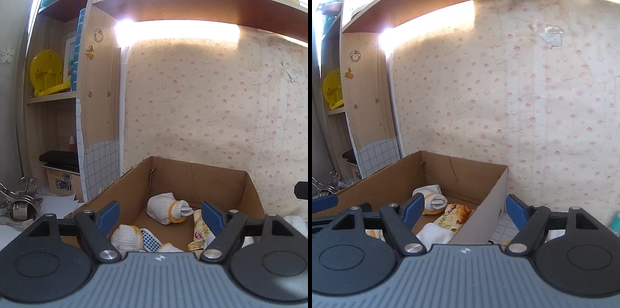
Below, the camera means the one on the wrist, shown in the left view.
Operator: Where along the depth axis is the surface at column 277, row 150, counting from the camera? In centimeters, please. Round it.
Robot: 30
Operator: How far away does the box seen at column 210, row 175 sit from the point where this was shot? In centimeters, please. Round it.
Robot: 36
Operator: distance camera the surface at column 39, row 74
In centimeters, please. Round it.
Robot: 32
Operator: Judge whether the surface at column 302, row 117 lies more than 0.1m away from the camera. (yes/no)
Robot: Yes
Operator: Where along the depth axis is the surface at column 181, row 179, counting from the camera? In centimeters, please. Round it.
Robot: 39
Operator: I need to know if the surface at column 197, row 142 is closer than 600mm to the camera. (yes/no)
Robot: Yes
